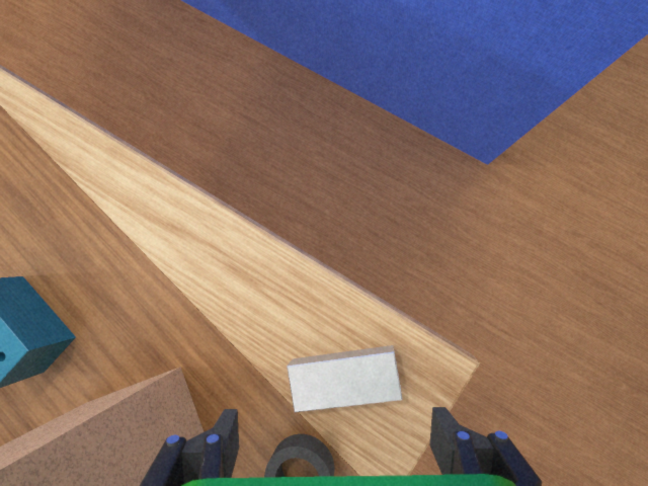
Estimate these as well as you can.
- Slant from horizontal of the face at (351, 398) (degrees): 0
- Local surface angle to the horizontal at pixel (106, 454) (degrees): 90
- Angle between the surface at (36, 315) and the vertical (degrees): 0
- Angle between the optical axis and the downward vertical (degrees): 8
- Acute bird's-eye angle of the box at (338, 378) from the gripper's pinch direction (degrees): 10
